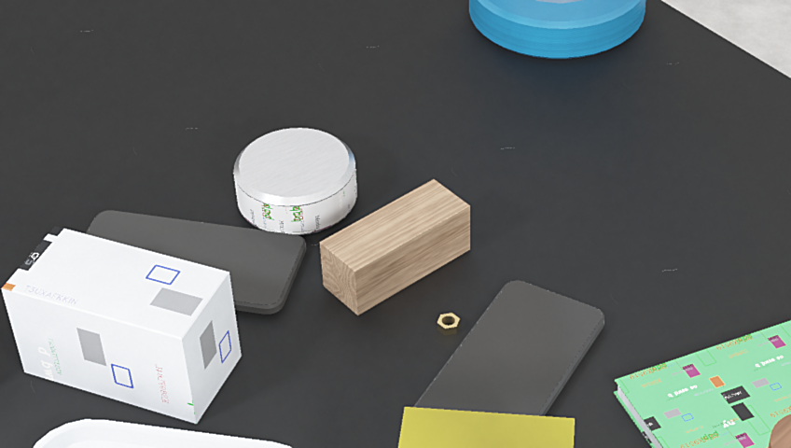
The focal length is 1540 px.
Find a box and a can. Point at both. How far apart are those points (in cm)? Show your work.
Box: pixel (124, 323), depth ≈ 90.4 cm
Can: pixel (296, 181), depth ≈ 105.8 cm
Offset in the image plane ≈ 12.6 cm
Depth offset = 105.8 − 90.4 = 15.4 cm
Distance = √(offset in the image plane² + depth offset²) = √(12.6² + 15.4²) = 19.9 cm
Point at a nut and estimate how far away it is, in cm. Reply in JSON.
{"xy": [446, 320], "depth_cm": 99.7}
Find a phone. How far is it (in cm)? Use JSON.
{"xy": [516, 354], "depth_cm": 96.5}
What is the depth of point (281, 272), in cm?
102.9
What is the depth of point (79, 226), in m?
1.084
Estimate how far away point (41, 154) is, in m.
1.147
